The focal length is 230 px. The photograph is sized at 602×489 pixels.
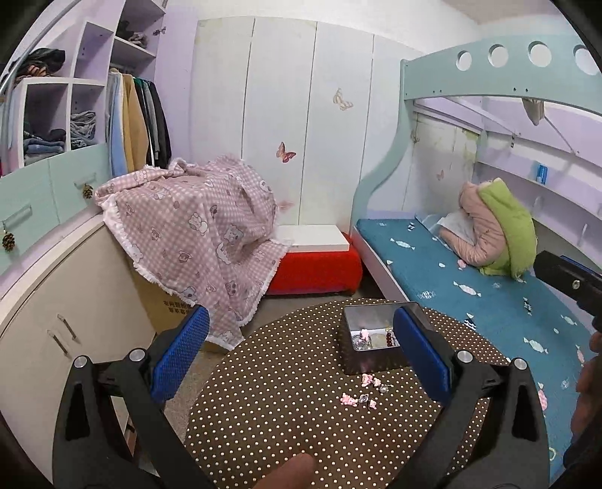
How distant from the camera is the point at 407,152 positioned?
1.444 m

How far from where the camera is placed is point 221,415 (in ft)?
0.754

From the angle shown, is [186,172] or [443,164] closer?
[186,172]

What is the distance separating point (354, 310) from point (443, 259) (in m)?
1.119

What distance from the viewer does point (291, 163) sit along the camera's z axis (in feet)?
4.631

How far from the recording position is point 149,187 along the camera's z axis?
754 mm

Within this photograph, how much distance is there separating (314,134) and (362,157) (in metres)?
0.359

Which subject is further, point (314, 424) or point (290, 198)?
point (290, 198)

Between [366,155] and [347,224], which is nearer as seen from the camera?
[366,155]

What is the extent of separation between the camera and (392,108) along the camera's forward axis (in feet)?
4.241

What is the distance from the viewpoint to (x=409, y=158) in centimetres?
146.4

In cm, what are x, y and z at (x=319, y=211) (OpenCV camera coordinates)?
(12.7, -20.9, 158.9)

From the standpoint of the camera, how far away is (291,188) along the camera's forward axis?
4.882 ft

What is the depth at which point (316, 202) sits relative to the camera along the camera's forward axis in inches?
61.08

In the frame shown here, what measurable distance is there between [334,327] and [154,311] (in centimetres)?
95.4

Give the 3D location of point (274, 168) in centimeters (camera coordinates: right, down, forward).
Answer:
(-17.1, -46.9, 141.1)

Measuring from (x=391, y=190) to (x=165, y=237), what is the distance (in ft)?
4.788

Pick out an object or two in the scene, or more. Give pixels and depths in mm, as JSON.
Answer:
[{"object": "tin", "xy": [371, 367], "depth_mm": 298}]
